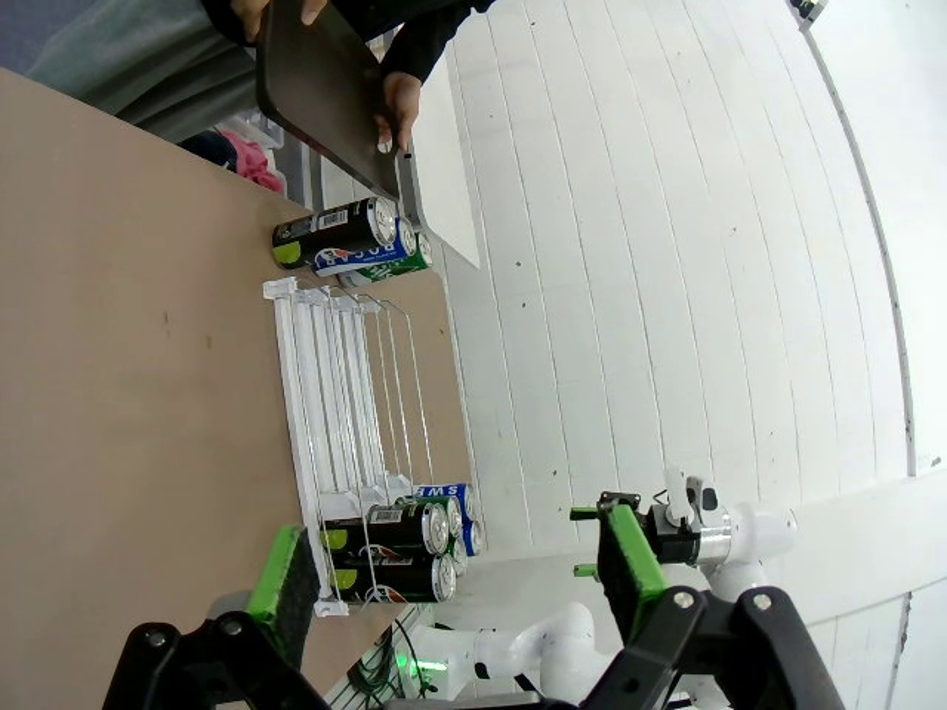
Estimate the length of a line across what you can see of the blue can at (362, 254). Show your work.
Real size ~ 13.2 cm
Edges: (317, 274), (413, 233)
Size in the image = sqrt((413 - 317)**2 + (274 - 233)**2) = 104 px
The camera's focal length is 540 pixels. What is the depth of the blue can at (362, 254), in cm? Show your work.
Distance = focal length * real size / size in the image = 540 * 13.2 / 104 = 68.5 cm
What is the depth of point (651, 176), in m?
2.049
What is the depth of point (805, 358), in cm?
186.6
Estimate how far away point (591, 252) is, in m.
2.099
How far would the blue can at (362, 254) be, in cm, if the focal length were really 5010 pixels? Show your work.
Distance = focal length * real size / size in the image = 5010 * 13.2 / 104 = 635.9 cm
